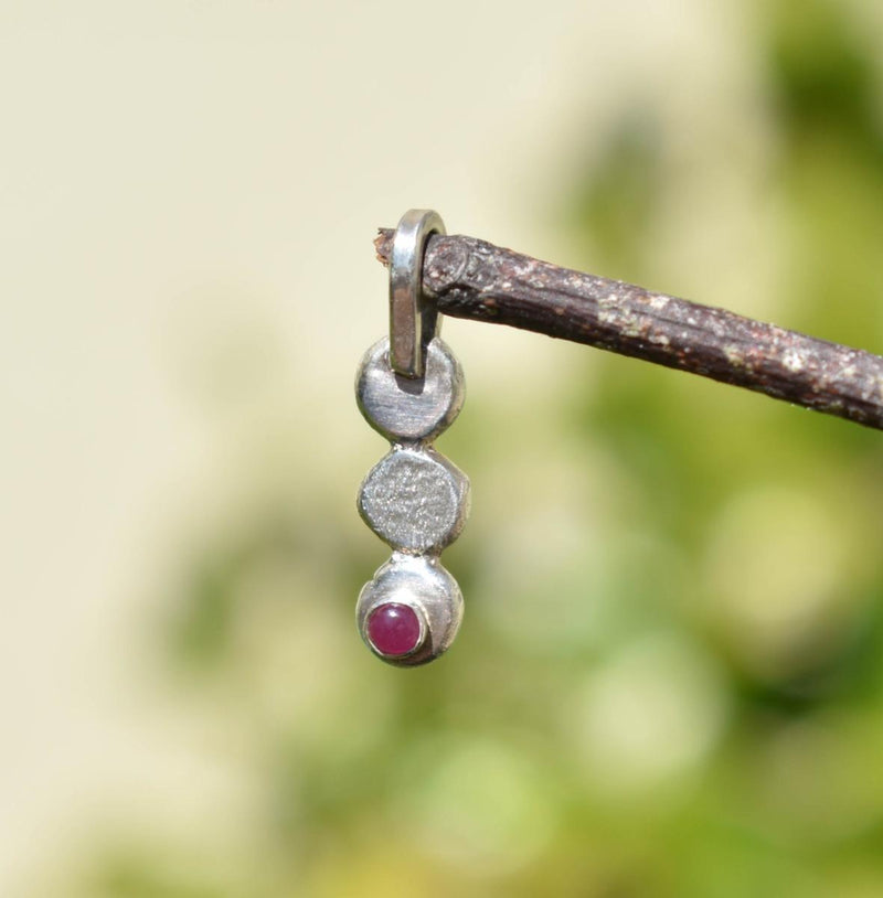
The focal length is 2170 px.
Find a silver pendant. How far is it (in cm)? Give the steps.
Pixel: (412, 468)
Endpoints: (412, 210), (412, 663)
Span in pixels = 663 − 210 = 453 px
Real span ≈ 2.6 cm
Depth = focal length × real span / span in pixels = 2170 × 2.6 / 453 = 12.5 cm
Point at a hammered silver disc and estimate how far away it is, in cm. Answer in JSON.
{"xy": [415, 500], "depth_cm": 12.6}
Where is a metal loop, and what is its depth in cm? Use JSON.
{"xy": [410, 292], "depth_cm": 11.8}
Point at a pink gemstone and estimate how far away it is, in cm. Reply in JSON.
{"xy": [394, 629], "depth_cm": 12.5}
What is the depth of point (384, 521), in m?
0.127
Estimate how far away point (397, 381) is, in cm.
12.5
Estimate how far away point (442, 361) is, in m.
0.125
